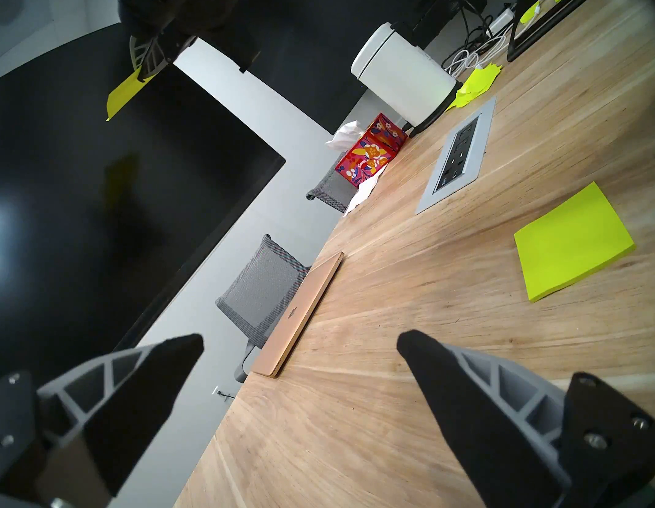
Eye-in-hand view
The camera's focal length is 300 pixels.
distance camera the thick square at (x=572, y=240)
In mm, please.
194 millimeters
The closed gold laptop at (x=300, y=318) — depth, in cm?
58.9 centimeters
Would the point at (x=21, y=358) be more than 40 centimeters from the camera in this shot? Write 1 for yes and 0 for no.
0
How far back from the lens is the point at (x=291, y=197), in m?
2.635 meters
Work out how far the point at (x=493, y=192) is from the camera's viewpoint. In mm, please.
329 millimeters
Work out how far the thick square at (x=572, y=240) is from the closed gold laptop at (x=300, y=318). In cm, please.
47.4 centimeters
